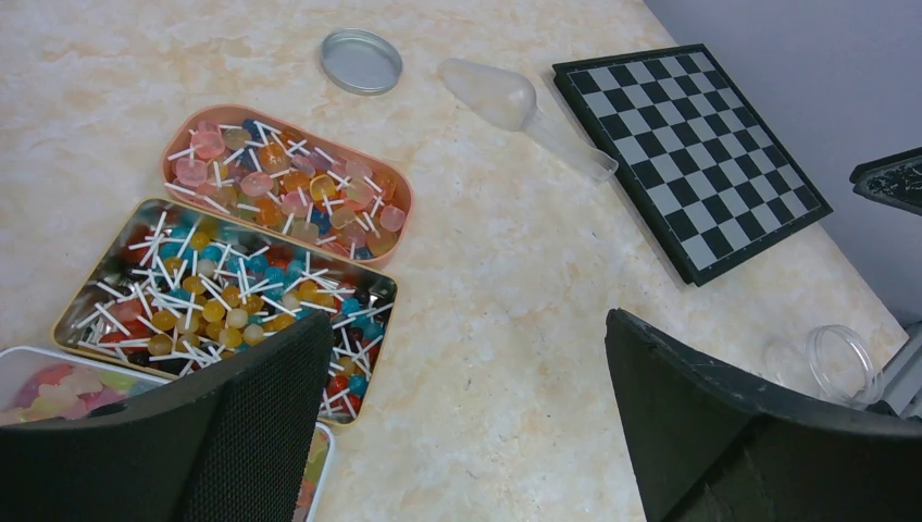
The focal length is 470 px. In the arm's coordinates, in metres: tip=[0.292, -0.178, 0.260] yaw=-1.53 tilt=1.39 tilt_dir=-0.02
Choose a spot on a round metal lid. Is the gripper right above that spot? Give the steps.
Round metal lid: at (360, 59)
Spot straight below the gripper: (367, 437)
Offset right in the picture ≈ -0.052 m
Offset up in the picture ≈ 0.380 m
Picture right, in the arm's axes = (cos(yaw), sin(yaw)) = (cos(-1.53), sin(-1.53)) = (0.041, -0.999)
Picture up, in the arm's axes = (-sin(yaw), cos(yaw)) = (0.999, 0.041)
Move = offset right · picture right + offset up · picture up = -0.052 · (0.041, -0.999) + 0.380 · (0.999, 0.041) = (0.377, 0.068) m
Target = tip + move = (0.292, -0.178) + (0.377, 0.068) = (0.669, -0.110) m
Distance to move = √(0.377² + 0.068²) = 0.383 m
Lined up (within 0.02 m)? 0.383 ≥ 0.02, so no
